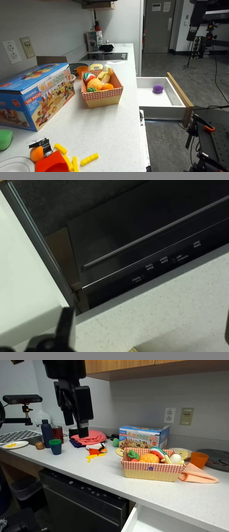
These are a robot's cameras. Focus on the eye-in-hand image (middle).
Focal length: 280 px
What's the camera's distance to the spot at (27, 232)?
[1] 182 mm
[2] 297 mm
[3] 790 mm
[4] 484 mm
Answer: 4
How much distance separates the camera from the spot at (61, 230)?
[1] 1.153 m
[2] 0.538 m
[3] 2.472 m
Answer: 1
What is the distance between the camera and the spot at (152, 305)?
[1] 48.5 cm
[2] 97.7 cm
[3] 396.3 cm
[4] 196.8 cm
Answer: 1
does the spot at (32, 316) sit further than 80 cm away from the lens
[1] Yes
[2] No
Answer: 2
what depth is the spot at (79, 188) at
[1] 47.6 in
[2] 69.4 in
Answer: 1
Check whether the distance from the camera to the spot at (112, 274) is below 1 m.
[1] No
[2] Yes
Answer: 2
